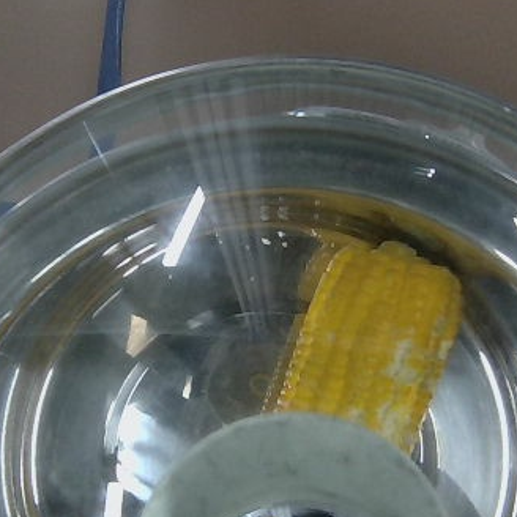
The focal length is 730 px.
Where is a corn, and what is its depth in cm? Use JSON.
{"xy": [380, 327], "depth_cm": 24.1}
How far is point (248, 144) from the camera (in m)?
0.206
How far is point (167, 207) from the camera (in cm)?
22.0
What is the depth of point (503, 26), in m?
0.319
